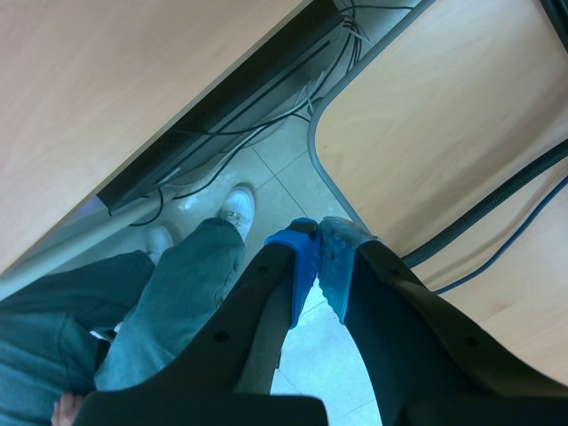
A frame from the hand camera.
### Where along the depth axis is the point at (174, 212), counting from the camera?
Roughly 120.0 centimeters.

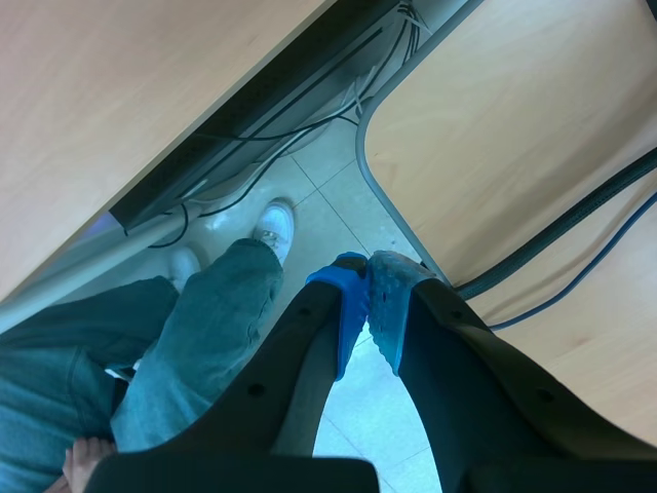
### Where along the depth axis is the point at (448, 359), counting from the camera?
Roughly 8.4 centimeters.

